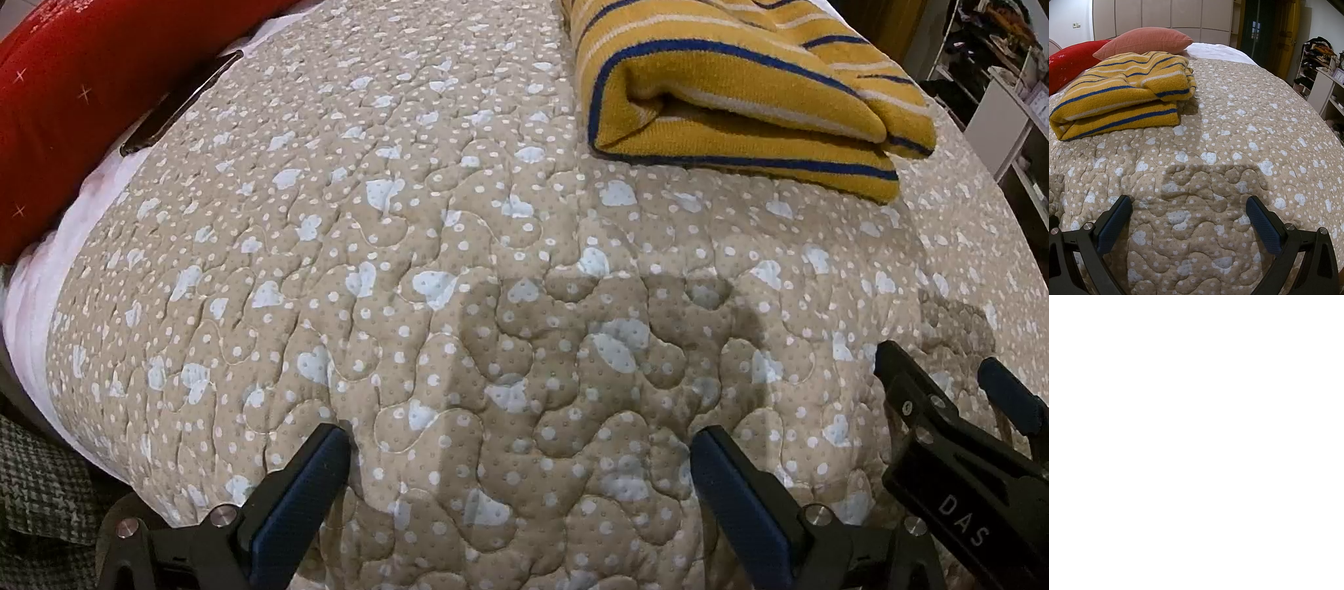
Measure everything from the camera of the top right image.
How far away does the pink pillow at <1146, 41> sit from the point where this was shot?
The pink pillow at <1146, 41> sits about 395 mm away.
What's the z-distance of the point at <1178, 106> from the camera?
Maybe 184 mm.
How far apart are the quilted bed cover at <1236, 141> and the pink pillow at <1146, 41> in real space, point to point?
Approximately 529 mm.
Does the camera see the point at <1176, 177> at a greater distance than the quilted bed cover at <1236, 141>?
No
